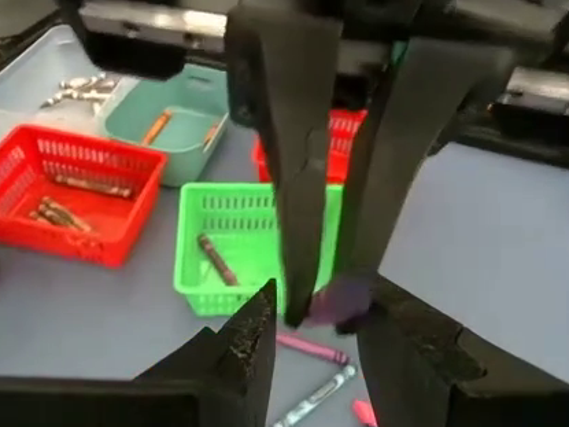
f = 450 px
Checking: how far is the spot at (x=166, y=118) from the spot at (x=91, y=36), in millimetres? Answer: I get 402 millimeters.
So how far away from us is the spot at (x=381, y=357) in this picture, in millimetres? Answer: 84 millimeters, roughly.
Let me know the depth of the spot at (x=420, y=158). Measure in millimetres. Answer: Roughly 120 millimeters.
